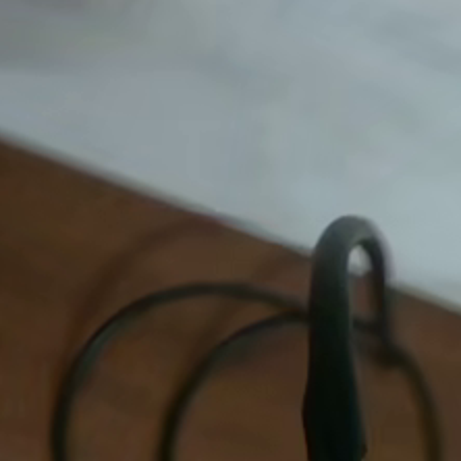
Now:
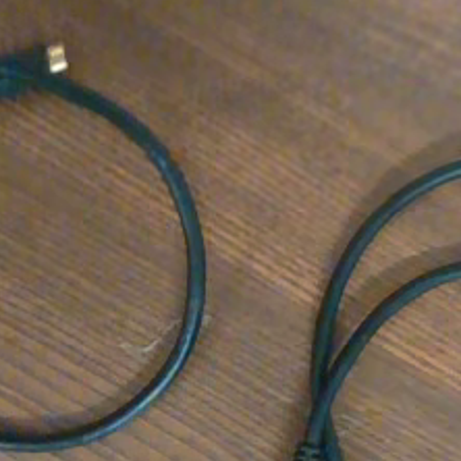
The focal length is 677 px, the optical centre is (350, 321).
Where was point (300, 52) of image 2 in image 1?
out of view
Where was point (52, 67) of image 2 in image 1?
out of view
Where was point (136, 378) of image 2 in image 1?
out of view
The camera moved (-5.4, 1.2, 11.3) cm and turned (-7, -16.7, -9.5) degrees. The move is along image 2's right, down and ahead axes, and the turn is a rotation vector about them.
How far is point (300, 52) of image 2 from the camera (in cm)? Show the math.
In image 1: out of view, so can't triangulate
Estimated depth ≈ 23.5 cm
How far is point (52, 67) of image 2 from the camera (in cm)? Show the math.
In image 1: out of view, so can't triangulate
Estimated depth ≈ 23.0 cm
